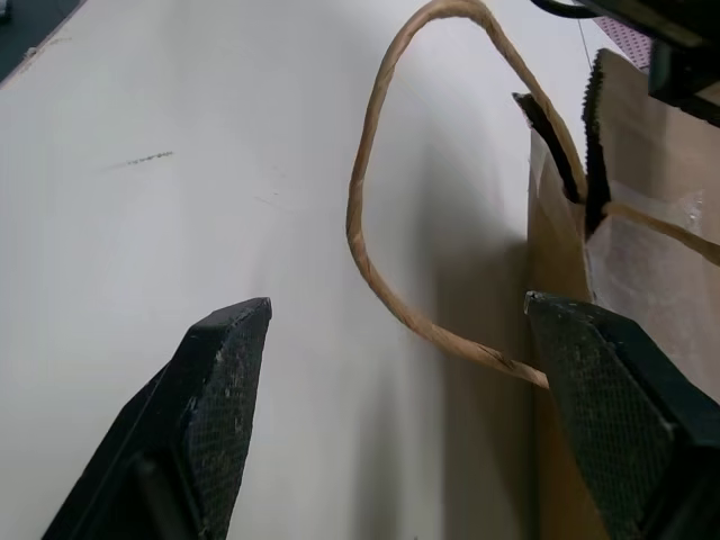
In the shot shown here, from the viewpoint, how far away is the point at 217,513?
7.0 centimetres

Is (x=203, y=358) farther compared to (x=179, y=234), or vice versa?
(x=179, y=234)

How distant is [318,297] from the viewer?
6.20 inches

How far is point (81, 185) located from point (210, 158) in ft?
0.140

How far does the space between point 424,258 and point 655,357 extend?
13.2 cm

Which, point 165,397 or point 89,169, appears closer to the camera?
point 165,397

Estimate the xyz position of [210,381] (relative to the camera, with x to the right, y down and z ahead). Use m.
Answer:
(-0.022, 0.017, 0.067)

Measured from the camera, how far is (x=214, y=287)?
5.38 inches

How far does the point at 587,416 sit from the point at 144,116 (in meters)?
0.150

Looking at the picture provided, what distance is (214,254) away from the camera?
141 mm

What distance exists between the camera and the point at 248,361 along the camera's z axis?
0.086 m

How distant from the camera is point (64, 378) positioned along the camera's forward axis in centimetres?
10.5

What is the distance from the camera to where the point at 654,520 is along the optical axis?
2.43 inches

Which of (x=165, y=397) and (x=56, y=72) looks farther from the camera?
(x=56, y=72)

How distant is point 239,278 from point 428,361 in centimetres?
8.2

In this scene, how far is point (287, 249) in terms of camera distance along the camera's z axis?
158 millimetres

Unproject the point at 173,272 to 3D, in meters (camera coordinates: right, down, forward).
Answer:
(-0.054, 0.001, 0.131)

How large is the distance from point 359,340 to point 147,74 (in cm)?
11.9

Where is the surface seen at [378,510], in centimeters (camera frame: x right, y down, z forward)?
(0.8, 7.8, 14.2)

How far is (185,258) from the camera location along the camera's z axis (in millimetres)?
135
